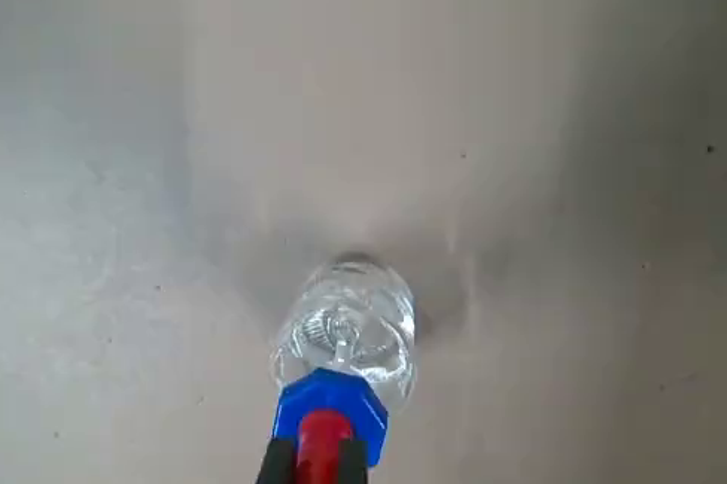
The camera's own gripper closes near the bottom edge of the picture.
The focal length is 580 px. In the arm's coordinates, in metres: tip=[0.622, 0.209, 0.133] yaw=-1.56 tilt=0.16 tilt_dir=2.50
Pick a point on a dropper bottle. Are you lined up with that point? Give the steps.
Dropper bottle: pixel (343, 338)
Where the gripper would land: (320, 466)
Gap right in the image ≈ 0.000 m
Gap up in the image ≈ 0.013 m
Image right, in the arm's axes = (cos(yaw), sin(yaw)) = (cos(-1.56), sin(-1.56)) = (0.011, -1.000)
Image up, in the arm's axes = (-sin(yaw), cos(yaw)) = (1.000, 0.011)
Move = gap right × image right + gap up × image up = 0.000 × (0.011, -1.000) + 0.013 × (1.000, 0.011) = (0.013, 0.000) m
New position = tip + move = (0.622, 0.209) + (0.013, 0.000) = (0.635, 0.209) m
Distance to move = √(0.013² + 0.000²) = 0.013 m
Lined up (within 0.02 m)? 0.013 < 0.02, so yes
